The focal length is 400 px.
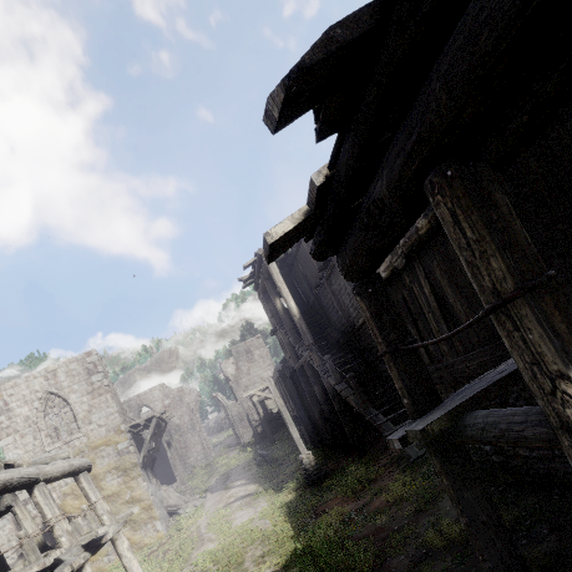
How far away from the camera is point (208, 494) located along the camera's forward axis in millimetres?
24769

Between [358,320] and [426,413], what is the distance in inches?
505

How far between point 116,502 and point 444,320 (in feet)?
67.5

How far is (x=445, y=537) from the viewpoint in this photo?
656 centimetres

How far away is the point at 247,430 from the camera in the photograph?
4532 cm

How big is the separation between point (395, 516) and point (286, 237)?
775cm

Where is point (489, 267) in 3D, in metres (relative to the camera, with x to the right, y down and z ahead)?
(1.34, -0.11, 2.72)

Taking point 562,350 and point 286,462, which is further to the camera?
point 286,462

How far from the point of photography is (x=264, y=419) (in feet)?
115

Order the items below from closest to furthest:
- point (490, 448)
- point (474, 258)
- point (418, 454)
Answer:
point (474, 258) → point (490, 448) → point (418, 454)

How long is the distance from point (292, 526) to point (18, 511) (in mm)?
8782

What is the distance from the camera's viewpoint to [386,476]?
481 inches

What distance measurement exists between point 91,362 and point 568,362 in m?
24.6

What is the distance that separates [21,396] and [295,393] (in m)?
15.8

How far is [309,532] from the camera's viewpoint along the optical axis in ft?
30.8

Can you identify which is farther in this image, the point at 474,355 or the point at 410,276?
the point at 410,276

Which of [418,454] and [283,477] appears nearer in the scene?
[418,454]

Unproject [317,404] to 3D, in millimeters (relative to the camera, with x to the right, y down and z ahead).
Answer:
(1700, 6651, 21744)

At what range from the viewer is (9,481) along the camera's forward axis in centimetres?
896

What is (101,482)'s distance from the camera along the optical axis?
66.7 feet

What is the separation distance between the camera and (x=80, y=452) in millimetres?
20765

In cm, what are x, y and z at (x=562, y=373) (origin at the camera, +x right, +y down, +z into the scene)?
(169, 55, 248)

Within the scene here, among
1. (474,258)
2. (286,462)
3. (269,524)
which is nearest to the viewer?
(474,258)
